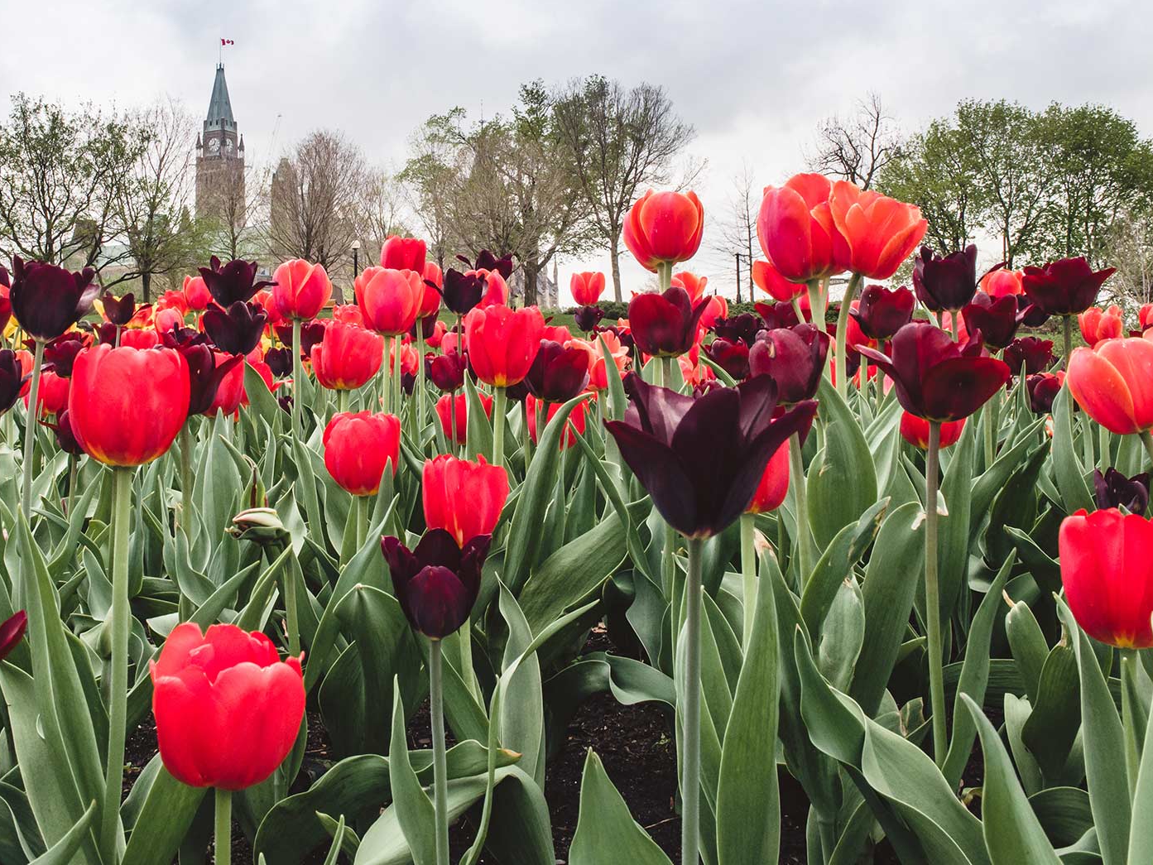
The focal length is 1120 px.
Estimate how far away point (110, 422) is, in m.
0.547
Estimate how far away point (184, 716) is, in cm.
44.1
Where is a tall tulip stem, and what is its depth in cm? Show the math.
Location: (116, 665)
Edges: (109, 859), (122, 468)
Span in pixels = √((122 − 109)² + (859 − 468)²) = 391 px
Real span ≈ 18.8 cm
Depth = focal length × real span ÷ span in pixels = 1120 × 18.8 ÷ 391 = 53.9 cm
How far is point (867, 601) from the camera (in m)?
0.728
